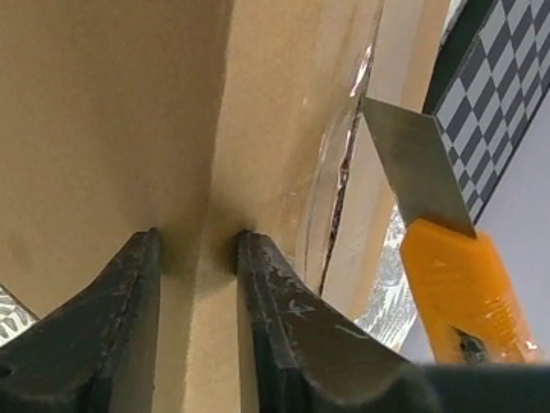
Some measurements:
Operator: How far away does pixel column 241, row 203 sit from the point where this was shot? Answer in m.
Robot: From where the picture was taken, pixel column 241, row 203 is about 0.138 metres away.
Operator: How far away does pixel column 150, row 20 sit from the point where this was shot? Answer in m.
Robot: From where the picture was taken, pixel column 150, row 20 is about 0.122 metres away.
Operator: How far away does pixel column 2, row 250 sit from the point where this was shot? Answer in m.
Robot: From where the picture was taken, pixel column 2, row 250 is about 0.199 metres away.
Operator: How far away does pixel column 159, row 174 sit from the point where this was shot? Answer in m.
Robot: From where the picture was taken, pixel column 159, row 174 is about 0.136 metres away.
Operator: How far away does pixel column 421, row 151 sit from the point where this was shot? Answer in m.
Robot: From where the picture was taken, pixel column 421, row 151 is about 0.154 metres away.
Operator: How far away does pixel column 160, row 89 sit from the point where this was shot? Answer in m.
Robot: From where the picture was taken, pixel column 160, row 89 is about 0.126 metres away.
